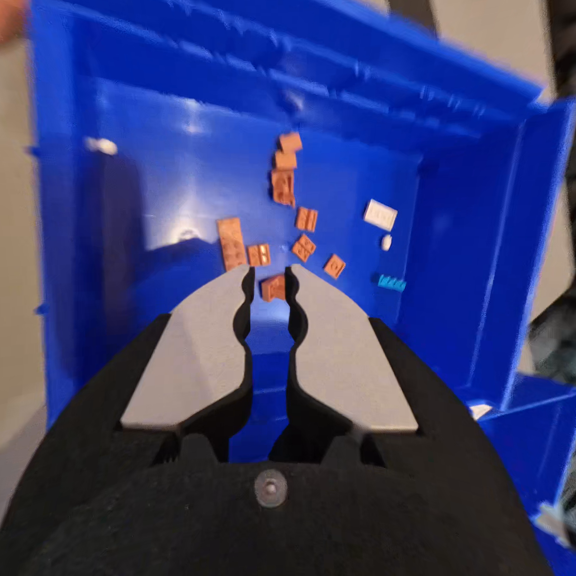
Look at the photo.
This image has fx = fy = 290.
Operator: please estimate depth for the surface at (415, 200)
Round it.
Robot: approx. 28 cm
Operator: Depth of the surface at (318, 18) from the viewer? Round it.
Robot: approx. 12 cm
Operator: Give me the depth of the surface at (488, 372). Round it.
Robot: approx. 23 cm
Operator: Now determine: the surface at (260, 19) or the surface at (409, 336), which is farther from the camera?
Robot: the surface at (409, 336)
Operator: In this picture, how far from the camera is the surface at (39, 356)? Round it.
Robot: approx. 18 cm
